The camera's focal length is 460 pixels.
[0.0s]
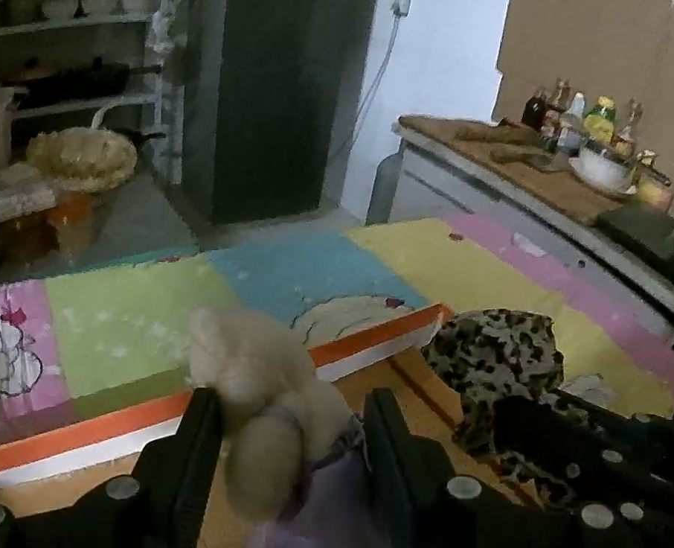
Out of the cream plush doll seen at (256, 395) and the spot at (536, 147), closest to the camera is the cream plush doll seen at (256, 395).
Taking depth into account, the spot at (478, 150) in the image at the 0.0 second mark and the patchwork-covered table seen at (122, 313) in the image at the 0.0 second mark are 0.935 m apart.
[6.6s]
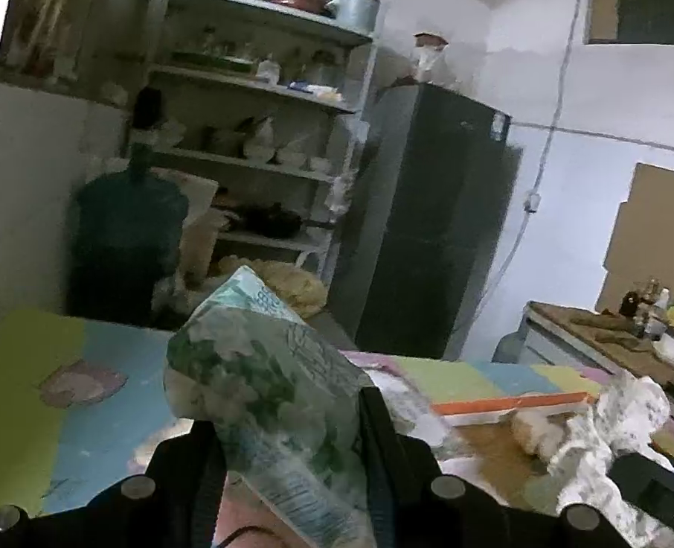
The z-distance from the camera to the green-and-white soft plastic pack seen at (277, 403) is 0.095 m.
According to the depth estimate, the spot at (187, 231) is 1.390 m from the camera.
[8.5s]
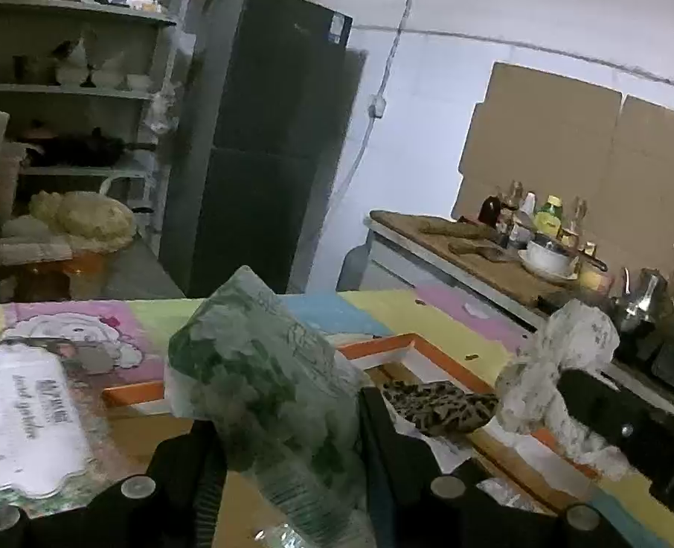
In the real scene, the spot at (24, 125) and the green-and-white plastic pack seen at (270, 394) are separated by 2.138 m, point to point.
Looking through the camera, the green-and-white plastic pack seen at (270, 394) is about 0.092 m away.
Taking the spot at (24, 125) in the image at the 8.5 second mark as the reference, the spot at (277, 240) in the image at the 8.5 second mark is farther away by 0.711 m.
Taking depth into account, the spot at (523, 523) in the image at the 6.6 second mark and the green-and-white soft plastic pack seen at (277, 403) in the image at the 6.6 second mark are 0.057 m apart.
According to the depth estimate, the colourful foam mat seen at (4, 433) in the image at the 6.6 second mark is 0.260 m from the camera.
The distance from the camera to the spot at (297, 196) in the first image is 2.232 m.
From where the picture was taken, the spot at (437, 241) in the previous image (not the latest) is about 2.249 m away.
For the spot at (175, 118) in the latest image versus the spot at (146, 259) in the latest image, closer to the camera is the spot at (146, 259) in the latest image.
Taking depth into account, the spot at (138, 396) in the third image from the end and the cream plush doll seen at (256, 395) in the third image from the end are 0.148 m apart.
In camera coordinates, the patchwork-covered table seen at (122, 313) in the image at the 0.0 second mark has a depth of 0.279 m.
